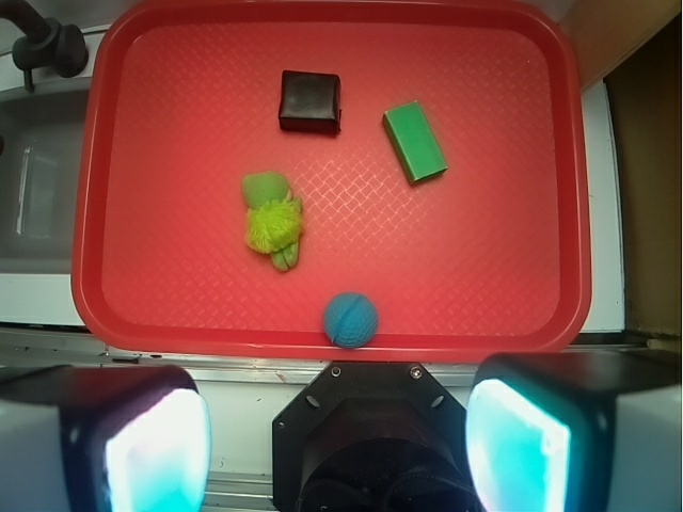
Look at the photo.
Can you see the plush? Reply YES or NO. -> YES
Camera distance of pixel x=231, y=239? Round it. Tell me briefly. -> Somewhere near 0.28 meters.
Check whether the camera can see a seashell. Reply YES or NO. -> NO
